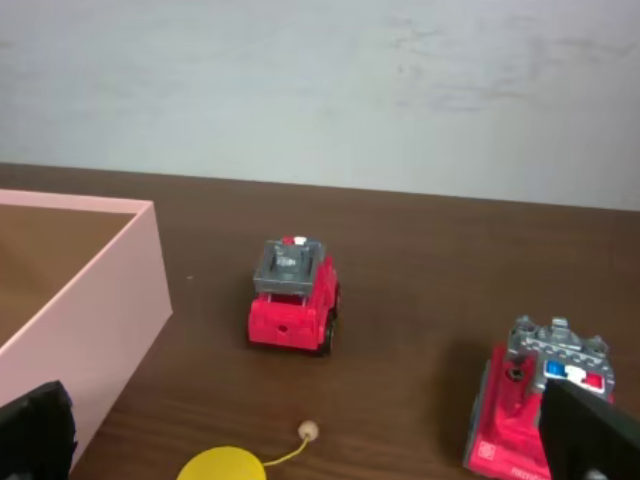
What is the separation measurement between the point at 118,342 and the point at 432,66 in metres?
0.456

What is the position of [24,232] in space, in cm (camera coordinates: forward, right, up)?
(35.5, -23.7, 0.6)

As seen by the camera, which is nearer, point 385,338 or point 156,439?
point 156,439

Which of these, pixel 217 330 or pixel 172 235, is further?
pixel 172 235

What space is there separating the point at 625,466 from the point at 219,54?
23.38 inches

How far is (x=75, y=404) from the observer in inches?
10.03

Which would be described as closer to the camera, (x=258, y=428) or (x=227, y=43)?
(x=258, y=428)

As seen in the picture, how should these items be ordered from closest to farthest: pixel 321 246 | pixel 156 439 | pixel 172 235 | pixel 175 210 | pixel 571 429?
pixel 571 429 < pixel 156 439 < pixel 321 246 < pixel 172 235 < pixel 175 210

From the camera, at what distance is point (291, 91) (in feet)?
1.911

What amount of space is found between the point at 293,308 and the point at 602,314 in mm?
278

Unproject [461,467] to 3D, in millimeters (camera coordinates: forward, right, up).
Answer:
(273, 83, -133)

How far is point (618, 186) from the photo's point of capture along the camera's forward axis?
58.6cm

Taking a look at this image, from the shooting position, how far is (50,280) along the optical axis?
0.374 m

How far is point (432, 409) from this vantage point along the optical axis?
31.0 centimetres

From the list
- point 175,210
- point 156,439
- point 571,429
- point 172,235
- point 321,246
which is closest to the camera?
point 571,429

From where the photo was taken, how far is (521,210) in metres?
0.584

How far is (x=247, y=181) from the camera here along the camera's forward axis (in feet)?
2.093

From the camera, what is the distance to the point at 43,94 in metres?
0.625

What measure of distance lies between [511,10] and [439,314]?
0.353 m

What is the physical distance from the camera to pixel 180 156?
64.3 centimetres

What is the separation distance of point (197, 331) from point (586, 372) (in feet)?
0.871

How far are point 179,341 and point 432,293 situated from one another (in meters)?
0.225

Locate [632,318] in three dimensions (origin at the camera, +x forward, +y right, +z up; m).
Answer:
(0.403, 0.264, -0.067)
